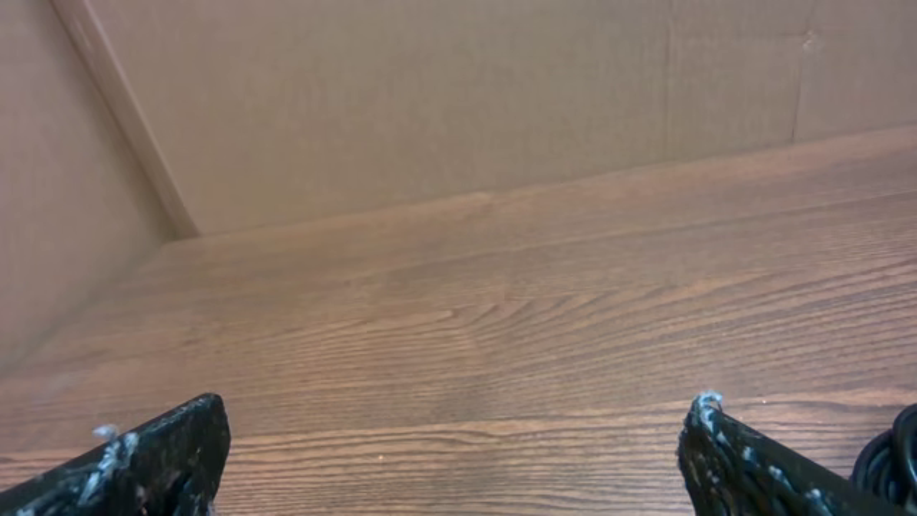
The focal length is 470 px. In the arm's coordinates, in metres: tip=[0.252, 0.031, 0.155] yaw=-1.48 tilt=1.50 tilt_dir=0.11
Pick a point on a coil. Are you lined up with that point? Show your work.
Coil: pixel (893, 459)
Spot straight below the gripper: below the picture
Gap right in the picture ≈ 0.173 m
Gap up in the picture ≈ 0.072 m
Picture right, in the arm's axes = (cos(yaw), sin(yaw)) = (cos(-1.48), sin(-1.48)) = (0.091, -0.996)
Picture up, in the arm's axes = (-sin(yaw), cos(yaw)) = (0.996, 0.091)
Move = gap right · picture right + gap up · picture up = 0.173 · (0.091, -0.996) + 0.072 · (0.996, 0.091) = (0.087, -0.166) m
Target = tip + move = (0.252, 0.031) + (0.087, -0.166) = (0.339, -0.135) m
Distance to move = √(0.087² + (-0.166)²) = 0.187 m
Lined up (within 0.02 m)? 0.187 ≥ 0.02, so no
